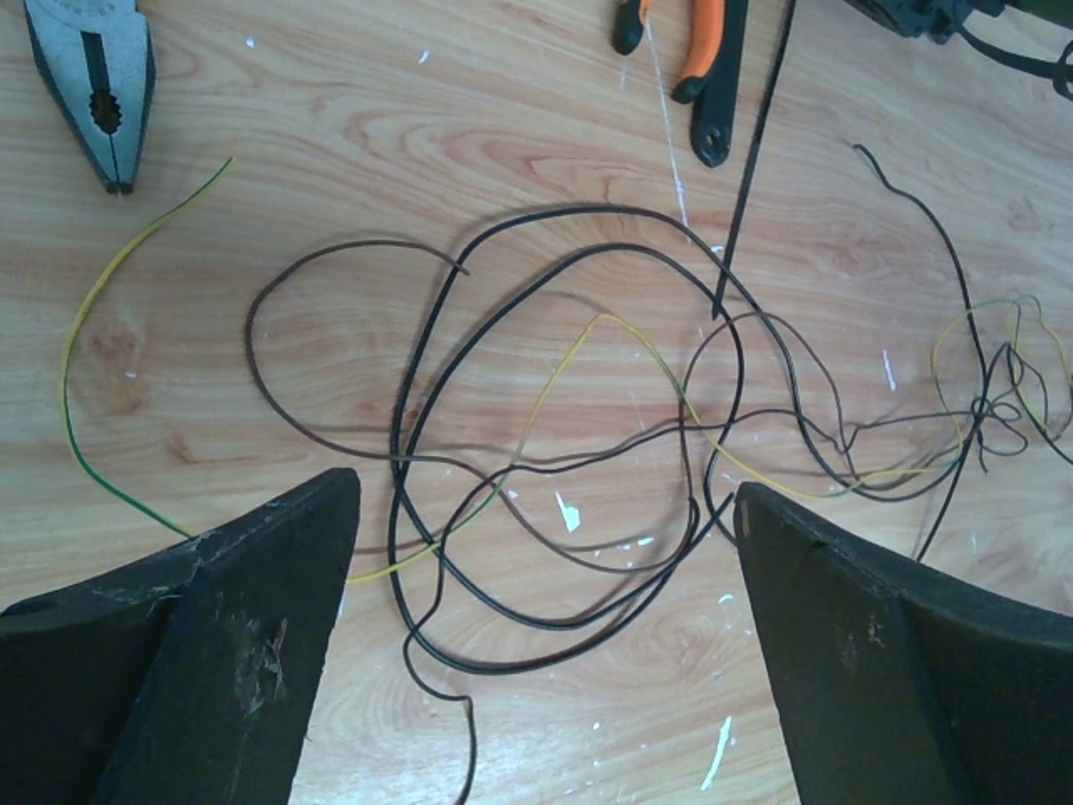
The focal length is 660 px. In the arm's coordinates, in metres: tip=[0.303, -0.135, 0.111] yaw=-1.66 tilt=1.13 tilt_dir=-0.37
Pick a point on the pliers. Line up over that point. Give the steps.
Pliers: at (91, 42)
Spot straight below the gripper: (407, 501)
Offset right in the image ≈ -0.107 m
Offset up in the image ≈ 0.122 m
Image right, in the arm's axes = (cos(yaw), sin(yaw)) = (cos(-1.66), sin(-1.66)) = (-0.089, -0.996)
Image up, in the arm's axes = (-sin(yaw), cos(yaw)) = (0.996, -0.089)
Move = offset right × image right + offset up × image up = -0.107 × (-0.089, -0.996) + 0.122 × (0.996, -0.089) = (0.131, 0.096) m
Target = tip + move = (0.303, -0.135) + (0.131, 0.096) = (0.434, -0.039) m
Length of the move = √(0.131² + 0.096²) = 0.162 m
Lined up before the move (within 0.02 m)? 0.162 ≥ 0.02, so no
